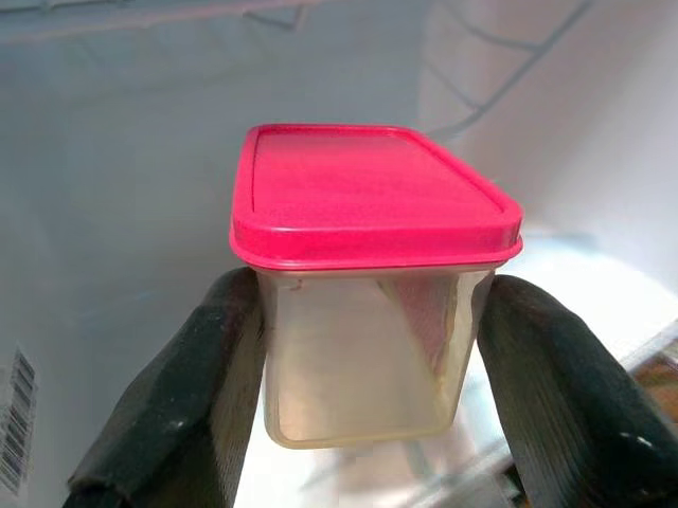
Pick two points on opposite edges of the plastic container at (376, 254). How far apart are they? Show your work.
Physical size ≈ 10.6 cm
Opposite edges: (376, 126), (376, 439)
Size in pixels = 439 - 126 = 313 px
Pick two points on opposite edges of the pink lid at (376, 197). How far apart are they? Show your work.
Physical size ≈ 6.0 cm
Opposite edges: (234, 197), (507, 197)
Size in pixels = 507 - 234 = 273 px
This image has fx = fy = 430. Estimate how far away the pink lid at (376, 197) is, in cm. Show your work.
Distance from the camera = focal length × physical size / size in pixels = 430 × 6.0 / 273 = 9.5 cm
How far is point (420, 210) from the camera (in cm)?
9.0
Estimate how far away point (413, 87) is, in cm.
31.5
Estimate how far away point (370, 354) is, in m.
0.103
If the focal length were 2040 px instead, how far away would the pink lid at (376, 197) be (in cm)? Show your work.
Distance from the camera = focal length × physical size / size in pixels = 2040 × 6.0 / 273 = 44.8 cm
